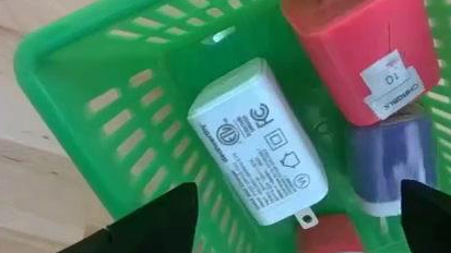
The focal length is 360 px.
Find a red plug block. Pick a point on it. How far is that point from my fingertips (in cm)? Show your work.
Where the fingertips would meet: at (307, 201), depth: about 10.9 cm
Red plug block: at (358, 23), depth: about 9.0 cm
Forward = object depth - fingertip depth = 9.0 - 10.9 = -1.9 cm
Right of the fingertips: about 1.1 cm
Down from the fingertips: about -4.8 cm
Distance = sqrt(forward^2 + right^2 + down^2) = sqrt((-1.9)^2 + 1.1^2 + (-4.8)^2) = 5.3 cm
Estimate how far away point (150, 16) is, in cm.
8.5
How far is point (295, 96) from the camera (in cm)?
13.9
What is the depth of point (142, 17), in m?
0.082
